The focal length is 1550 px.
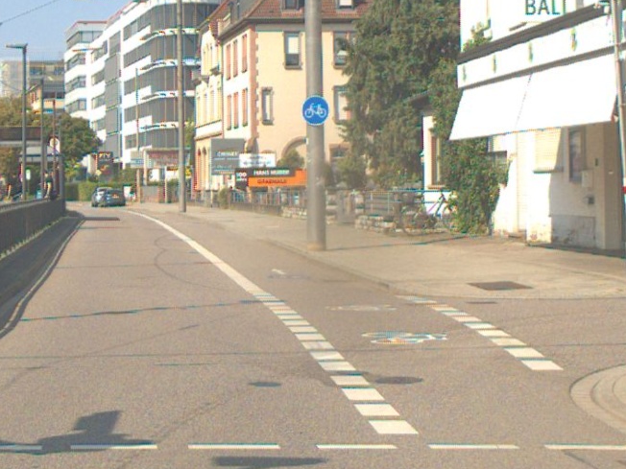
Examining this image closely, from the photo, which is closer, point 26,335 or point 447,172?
point 26,335

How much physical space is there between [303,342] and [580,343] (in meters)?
2.46

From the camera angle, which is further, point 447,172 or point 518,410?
point 447,172

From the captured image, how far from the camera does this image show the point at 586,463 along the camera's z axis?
8.79m

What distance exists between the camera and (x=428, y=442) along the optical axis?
9.33 metres

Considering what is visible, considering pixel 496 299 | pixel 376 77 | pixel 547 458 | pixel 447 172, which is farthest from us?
pixel 376 77

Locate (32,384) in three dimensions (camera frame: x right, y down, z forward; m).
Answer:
(-2.11, 1.07, 11.53)

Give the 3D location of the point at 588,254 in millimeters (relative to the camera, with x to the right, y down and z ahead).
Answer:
(4622, 321, 26823)

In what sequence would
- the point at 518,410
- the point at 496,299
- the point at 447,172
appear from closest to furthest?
the point at 518,410
the point at 496,299
the point at 447,172

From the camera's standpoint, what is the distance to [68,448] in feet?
29.3

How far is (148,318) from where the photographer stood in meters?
17.1

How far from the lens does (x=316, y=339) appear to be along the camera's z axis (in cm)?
1465

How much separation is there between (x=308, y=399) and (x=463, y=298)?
8871 millimetres

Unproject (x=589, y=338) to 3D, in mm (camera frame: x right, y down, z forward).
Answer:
(2495, 894, 14411)

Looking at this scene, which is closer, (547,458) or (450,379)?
(547,458)

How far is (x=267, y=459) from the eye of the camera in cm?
865

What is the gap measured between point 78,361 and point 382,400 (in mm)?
3126

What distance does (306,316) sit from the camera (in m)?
16.9

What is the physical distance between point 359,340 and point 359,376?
2502mm

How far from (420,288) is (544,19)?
9.43 meters

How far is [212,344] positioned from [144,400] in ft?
11.1

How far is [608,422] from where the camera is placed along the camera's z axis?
33.9ft

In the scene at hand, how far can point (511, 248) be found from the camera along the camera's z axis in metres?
30.1
